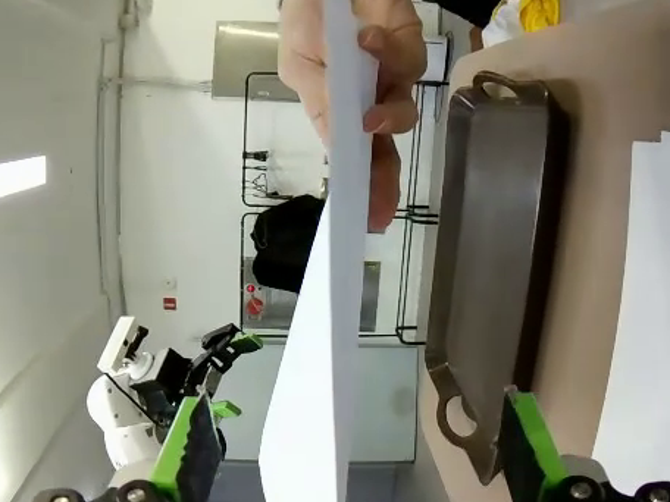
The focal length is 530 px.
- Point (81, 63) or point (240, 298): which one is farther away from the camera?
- point (240, 298)
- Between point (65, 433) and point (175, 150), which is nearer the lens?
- point (65, 433)
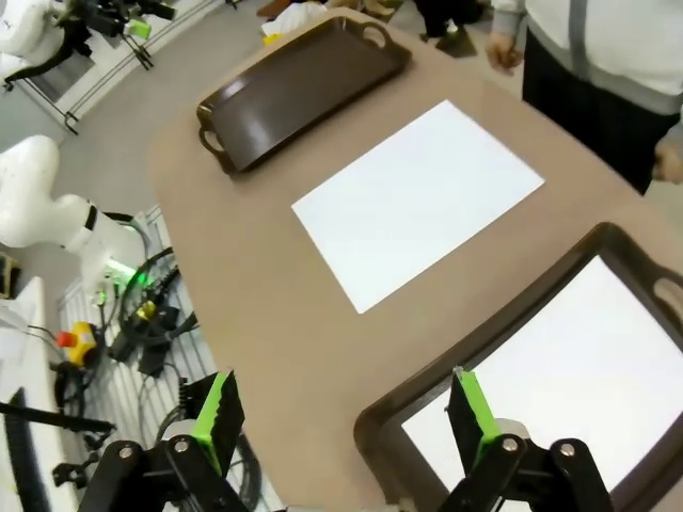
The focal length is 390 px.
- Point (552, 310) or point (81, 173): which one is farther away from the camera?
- point (81, 173)
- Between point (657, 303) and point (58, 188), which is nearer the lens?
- point (657, 303)
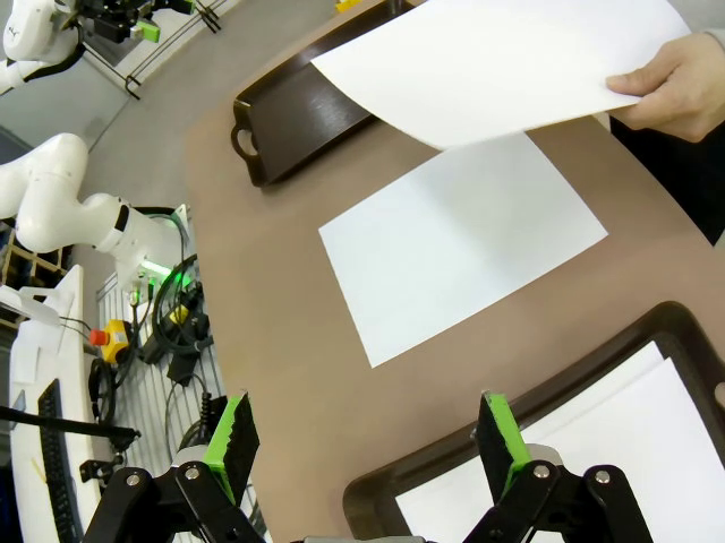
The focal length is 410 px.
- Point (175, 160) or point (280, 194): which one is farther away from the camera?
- point (175, 160)
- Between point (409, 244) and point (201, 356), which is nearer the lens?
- point (409, 244)
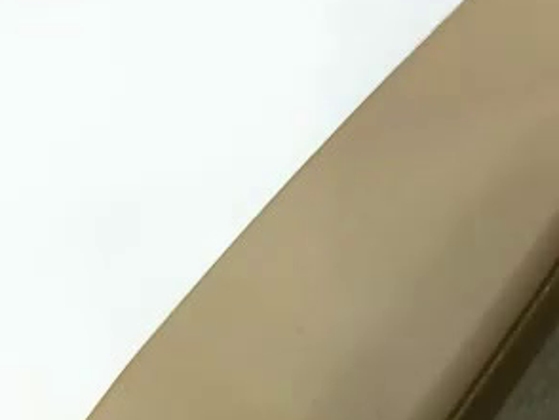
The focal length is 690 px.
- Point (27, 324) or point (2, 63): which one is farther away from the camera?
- point (2, 63)
